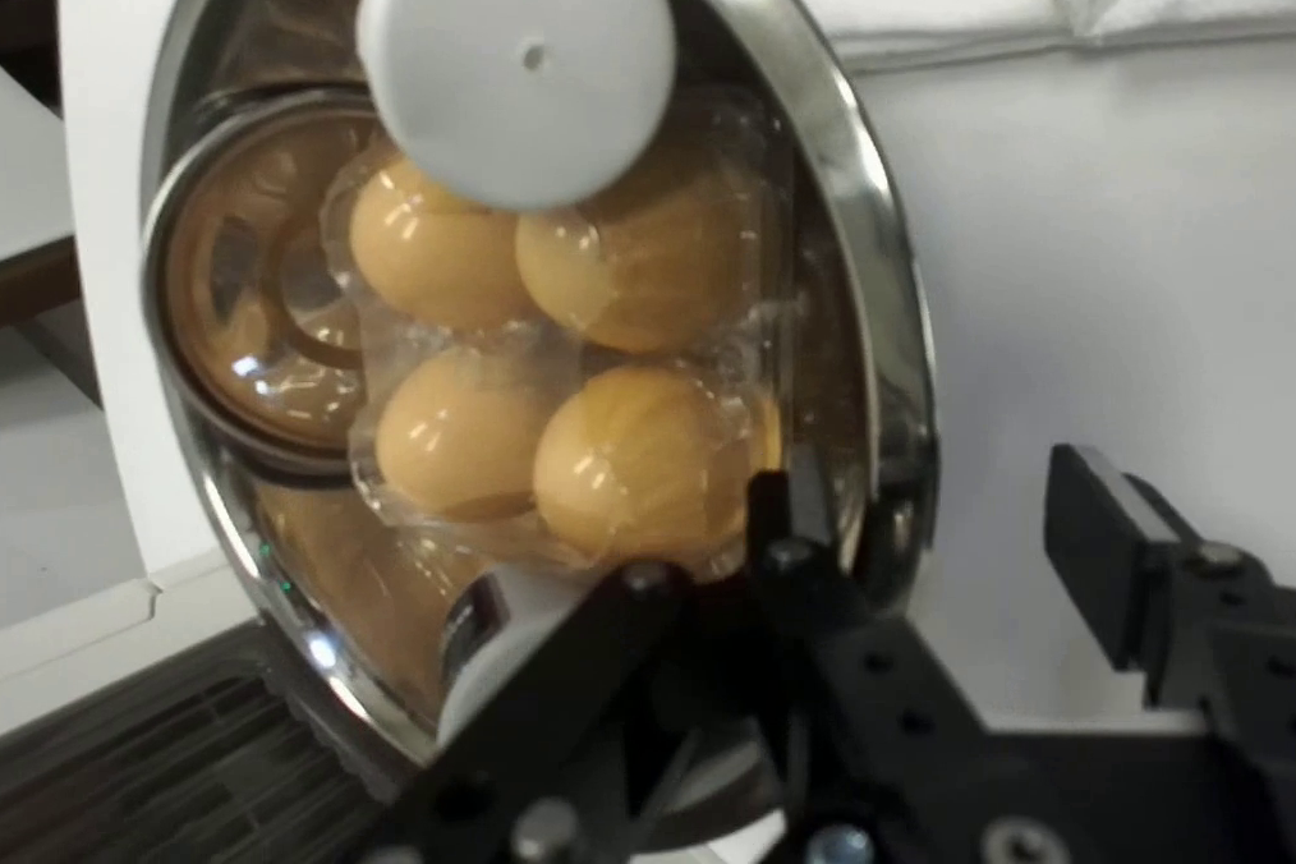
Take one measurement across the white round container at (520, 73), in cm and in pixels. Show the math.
Real size ≈ 4.5 cm
Opposite edges: (367, 77), (674, 77)
Size in pixels = 674 - 367 = 307 px
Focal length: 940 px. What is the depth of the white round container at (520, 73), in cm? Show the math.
Depth = focal length · real size / size in pixels = 940 · 4.5 / 307 = 13.8 cm
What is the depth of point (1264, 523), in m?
0.18
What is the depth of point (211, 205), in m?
0.21
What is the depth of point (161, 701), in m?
0.26
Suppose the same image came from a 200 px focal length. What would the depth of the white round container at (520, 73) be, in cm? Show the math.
Depth = focal length · real size / size in pixels = 200 · 4.5 / 307 = 2.9 cm
